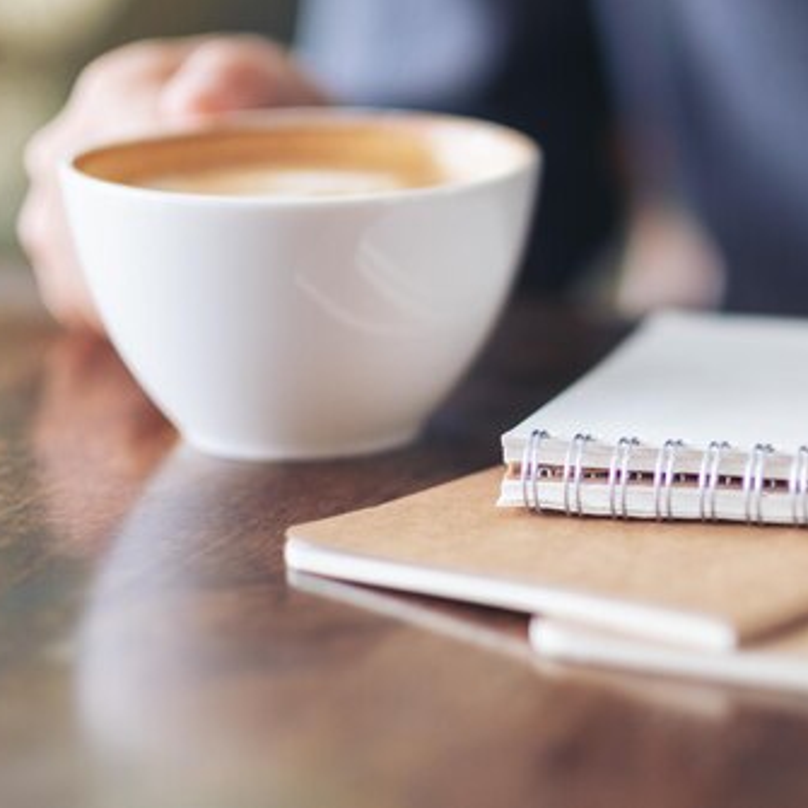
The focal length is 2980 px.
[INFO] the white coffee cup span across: 9.4cm
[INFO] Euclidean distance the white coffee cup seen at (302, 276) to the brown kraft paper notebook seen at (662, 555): 11.9cm
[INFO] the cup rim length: 11.1cm
